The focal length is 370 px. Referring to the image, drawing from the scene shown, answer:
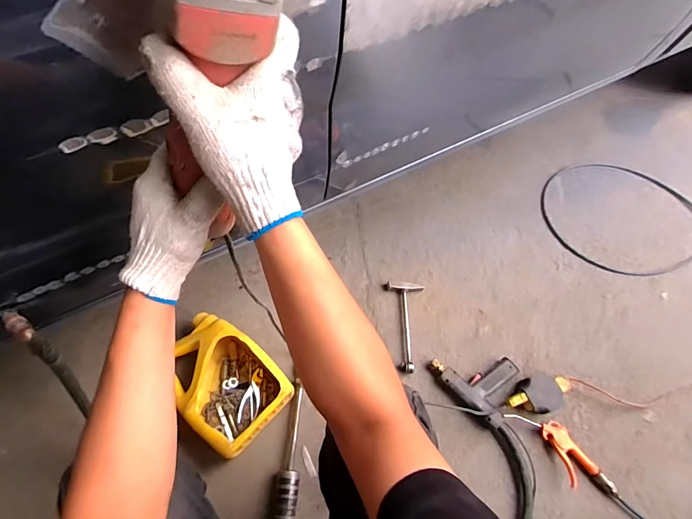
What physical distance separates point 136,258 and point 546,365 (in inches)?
38.89

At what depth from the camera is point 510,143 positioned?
4.311 ft

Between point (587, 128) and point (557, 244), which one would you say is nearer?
point (557, 244)

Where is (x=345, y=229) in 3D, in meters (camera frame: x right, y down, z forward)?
(-0.007, -0.084, 1.125)

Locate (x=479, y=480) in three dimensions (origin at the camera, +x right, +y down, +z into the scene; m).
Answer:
(0.294, 0.495, 0.822)

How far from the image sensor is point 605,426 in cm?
90.6

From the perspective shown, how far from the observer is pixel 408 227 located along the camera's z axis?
3.625 feet

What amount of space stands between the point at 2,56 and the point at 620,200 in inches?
59.08

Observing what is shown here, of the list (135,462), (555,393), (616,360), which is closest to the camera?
(135,462)

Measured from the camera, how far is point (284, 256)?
0.28 meters

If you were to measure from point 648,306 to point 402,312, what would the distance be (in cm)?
66.5

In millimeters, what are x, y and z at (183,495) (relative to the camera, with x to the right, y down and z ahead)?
(-175, 253, 373)

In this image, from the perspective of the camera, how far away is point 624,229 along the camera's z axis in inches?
47.17

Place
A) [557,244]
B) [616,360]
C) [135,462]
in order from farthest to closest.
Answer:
1. [557,244]
2. [616,360]
3. [135,462]

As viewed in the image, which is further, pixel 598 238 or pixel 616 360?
pixel 598 238

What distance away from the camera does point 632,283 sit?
42.76 inches

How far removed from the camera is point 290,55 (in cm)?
26.0

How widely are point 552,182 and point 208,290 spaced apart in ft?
3.71

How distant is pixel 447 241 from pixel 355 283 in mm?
306

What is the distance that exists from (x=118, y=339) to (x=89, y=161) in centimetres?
20.6

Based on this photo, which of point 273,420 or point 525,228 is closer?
point 273,420

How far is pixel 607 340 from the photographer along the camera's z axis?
101.7 centimetres

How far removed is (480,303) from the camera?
1.02 metres
